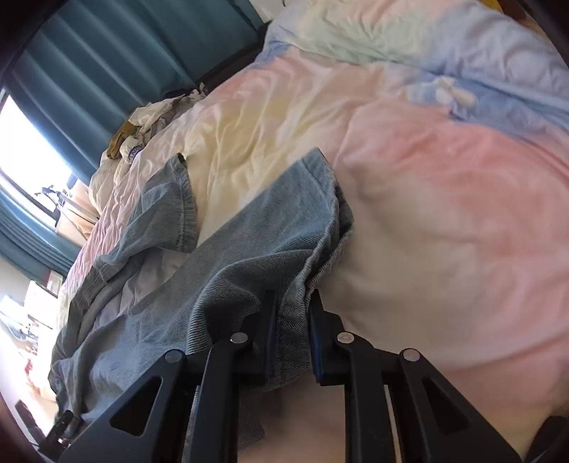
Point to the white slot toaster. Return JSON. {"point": null}
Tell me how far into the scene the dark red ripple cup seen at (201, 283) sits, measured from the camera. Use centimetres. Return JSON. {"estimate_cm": null}
Where in the image do you see the bedspread, and how far from the camera (in centimetres)? Return JSON. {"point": [444, 213], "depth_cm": 11.3}
Pick the nearer of the spot at pixel (421, 194) and the denim garment seen at (248, 242). Return JSON. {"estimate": "spot at pixel (421, 194)"}
